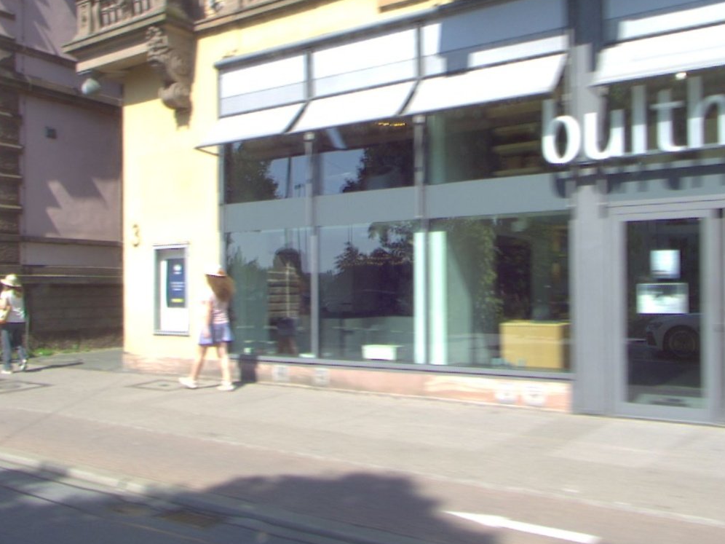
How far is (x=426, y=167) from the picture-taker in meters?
9.09

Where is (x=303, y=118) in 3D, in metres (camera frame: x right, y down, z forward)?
(-0.82, -2.05, 9.96)

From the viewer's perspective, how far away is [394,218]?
927cm

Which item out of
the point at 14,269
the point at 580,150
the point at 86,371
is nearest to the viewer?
the point at 580,150

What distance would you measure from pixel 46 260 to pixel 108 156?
2.92 meters

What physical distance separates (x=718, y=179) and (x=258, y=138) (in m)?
5.71

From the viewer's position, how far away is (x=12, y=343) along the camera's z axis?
12.2m

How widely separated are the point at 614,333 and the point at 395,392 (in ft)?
9.56

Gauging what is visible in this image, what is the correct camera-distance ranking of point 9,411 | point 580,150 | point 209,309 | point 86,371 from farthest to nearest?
point 86,371 → point 209,309 → point 9,411 → point 580,150

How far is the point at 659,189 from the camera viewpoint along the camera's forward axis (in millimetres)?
7502

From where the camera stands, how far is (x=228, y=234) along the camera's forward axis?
1096cm

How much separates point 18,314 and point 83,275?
4.30 meters

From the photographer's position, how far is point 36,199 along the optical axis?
15686mm

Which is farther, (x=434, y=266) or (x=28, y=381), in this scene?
(x=28, y=381)

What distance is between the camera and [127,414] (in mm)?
8305

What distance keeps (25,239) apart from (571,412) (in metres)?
12.3

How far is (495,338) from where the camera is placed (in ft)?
34.3

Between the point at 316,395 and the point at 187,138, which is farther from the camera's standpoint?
the point at 187,138

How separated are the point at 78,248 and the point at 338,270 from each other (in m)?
6.02

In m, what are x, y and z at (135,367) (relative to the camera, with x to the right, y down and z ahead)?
(-3.85, 1.56, 12.16)

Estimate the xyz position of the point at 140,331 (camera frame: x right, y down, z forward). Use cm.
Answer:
(-377, 98, 1220)

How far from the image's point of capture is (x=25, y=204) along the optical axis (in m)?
15.5

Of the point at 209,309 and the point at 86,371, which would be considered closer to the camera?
the point at 209,309
